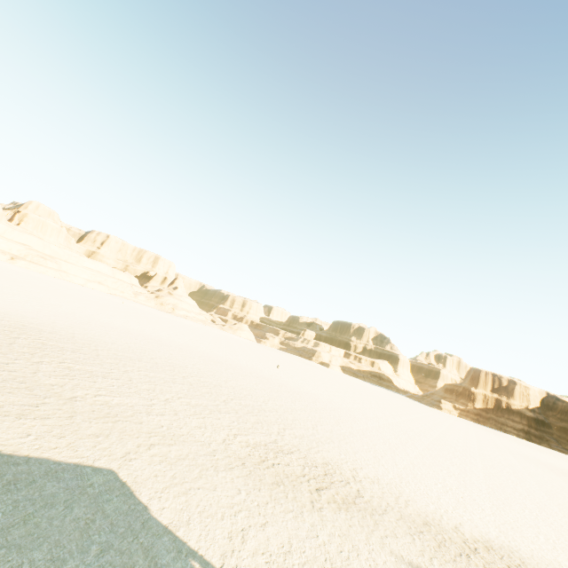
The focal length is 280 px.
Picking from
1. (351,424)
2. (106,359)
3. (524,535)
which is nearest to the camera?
(524,535)

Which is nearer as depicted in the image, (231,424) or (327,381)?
(231,424)

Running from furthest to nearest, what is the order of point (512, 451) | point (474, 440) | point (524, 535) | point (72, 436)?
point (512, 451) > point (474, 440) > point (524, 535) > point (72, 436)

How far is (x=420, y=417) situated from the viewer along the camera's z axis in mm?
43344

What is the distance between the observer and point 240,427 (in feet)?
39.7

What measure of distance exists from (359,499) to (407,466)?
7444mm

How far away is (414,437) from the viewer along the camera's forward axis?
79.5 feet

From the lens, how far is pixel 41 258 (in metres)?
68.6

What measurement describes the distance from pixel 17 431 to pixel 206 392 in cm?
952

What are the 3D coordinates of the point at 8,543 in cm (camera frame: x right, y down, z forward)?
(-398, 375, 410)

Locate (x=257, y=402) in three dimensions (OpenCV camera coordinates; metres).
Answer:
(-1.61, 7.29, 17.47)

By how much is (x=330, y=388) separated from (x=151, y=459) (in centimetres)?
3592

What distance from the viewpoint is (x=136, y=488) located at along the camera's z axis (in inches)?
242

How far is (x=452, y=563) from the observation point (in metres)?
7.52

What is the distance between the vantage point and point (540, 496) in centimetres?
1883

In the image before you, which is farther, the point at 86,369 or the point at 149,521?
the point at 86,369

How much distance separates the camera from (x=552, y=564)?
952 cm

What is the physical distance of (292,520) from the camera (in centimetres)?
695

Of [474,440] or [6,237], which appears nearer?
[474,440]

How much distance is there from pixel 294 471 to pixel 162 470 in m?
4.56

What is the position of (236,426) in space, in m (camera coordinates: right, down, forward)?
(-2.02, 6.05, 12.06)

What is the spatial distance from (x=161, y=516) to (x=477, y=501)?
14.8 meters

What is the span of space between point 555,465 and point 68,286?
92455 mm
